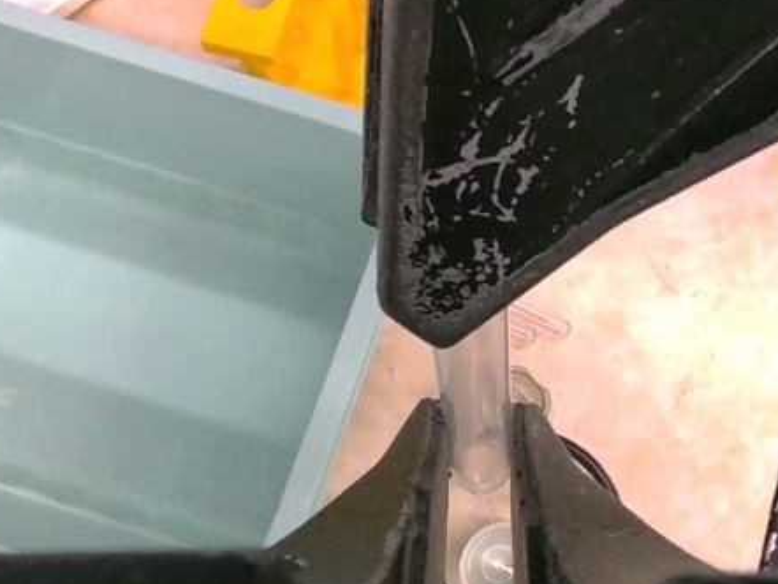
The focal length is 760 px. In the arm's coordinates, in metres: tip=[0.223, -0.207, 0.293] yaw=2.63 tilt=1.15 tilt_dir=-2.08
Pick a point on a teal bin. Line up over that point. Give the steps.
Teal bin: pixel (50, 315)
Where the gripper would land: (480, 424)
Offset right in the image ≈ -0.249 m
Offset up in the image ≈ 0.101 m
Image right, in the arm's axes = (cos(yaw), sin(yaw)) = (cos(2.63), sin(2.63)) = (-0.872, 0.490)
Image up, in the arm's axes = (-sin(yaw), cos(yaw)) = (-0.490, -0.872)
Move = offset right × image right + offset up × image up = -0.249 × (-0.872, 0.490) + 0.101 × (-0.490, -0.872) = (0.168, -0.210) m
Target = tip + move = (0.223, -0.207) + (0.168, -0.210) = (0.391, -0.417) m
Distance to move = √(0.168² + (-0.210)²) = 0.269 m
Lined up before moving (within 0.02 m)? 0.269 ≥ 0.02, so no
